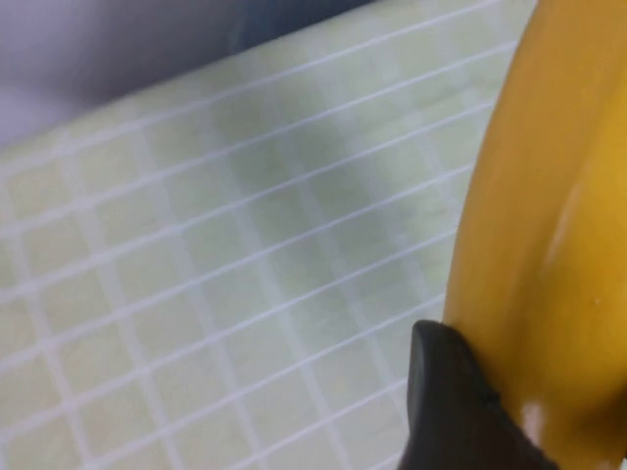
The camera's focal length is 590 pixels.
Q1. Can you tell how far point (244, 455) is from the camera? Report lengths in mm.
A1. That's 381mm.

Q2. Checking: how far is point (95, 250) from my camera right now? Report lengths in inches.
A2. Close to 16.0in.

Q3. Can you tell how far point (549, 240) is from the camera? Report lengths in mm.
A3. I'd estimate 92mm.

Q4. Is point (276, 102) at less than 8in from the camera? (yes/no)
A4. no

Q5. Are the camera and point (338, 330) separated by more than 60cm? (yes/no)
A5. no

